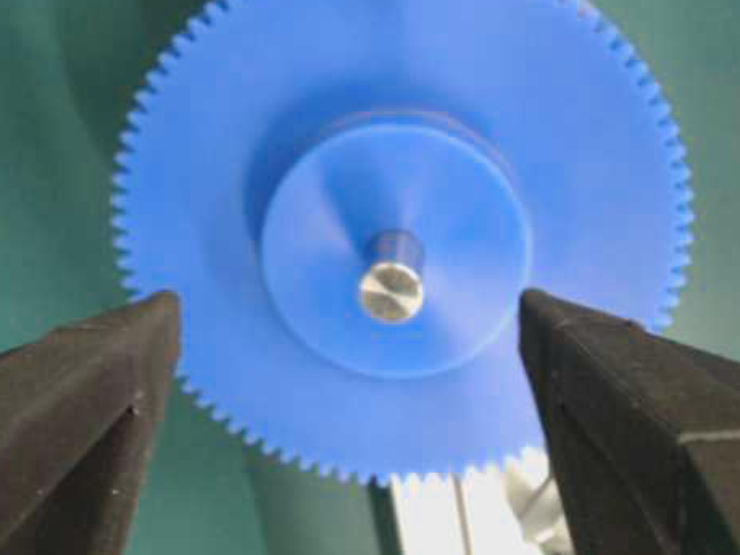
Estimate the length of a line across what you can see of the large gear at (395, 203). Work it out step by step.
Actual size ≈ 12.4 cm
Endpoints: (196, 393), (596, 13)
Size in pixels = sqrt((596 - 196)^2 + (393 - 13)^2) = 552 px
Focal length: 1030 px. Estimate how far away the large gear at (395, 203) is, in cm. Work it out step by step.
Distance = focal length * actual size / size in pixels = 1030 * 12.4 / 552 = 23.1 cm
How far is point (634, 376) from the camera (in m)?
0.114
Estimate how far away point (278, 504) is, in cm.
31.6
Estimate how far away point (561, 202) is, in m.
0.219
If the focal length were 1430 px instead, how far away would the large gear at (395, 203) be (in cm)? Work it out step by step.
Distance = focal length * actual size / size in pixels = 1430 * 12.4 / 552 = 32.1 cm
